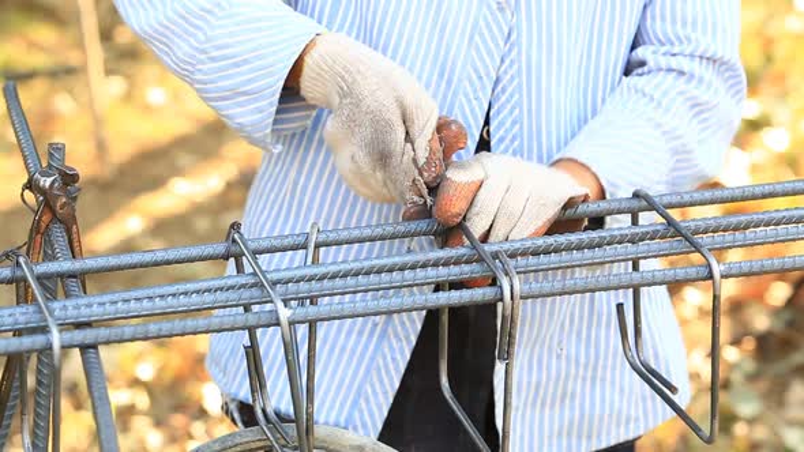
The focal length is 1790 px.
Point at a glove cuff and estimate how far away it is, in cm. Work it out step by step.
Position in the image: (330, 68)
Endpoints: (311, 102), (348, 37)
Size in the image = √((348 - 311)² + (102 - 37)²) = 75 px
Actual size ≈ 6.7 cm
Depth = focal length × actual size / size in the image = 1790 × 6.7 / 75 = 159.9 cm
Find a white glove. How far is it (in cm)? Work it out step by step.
Position in the image: (374, 120)
Endpoints: (320, 36), (428, 204)
Size in the image = √((428 - 320)² + (204 - 36)²) = 200 px
Actual size ≈ 17.7 cm
Depth = focal length × actual size / size in the image = 1790 × 17.7 / 200 = 158.4 cm
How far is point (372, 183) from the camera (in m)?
1.615
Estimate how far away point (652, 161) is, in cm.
175.5
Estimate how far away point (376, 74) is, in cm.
157.1
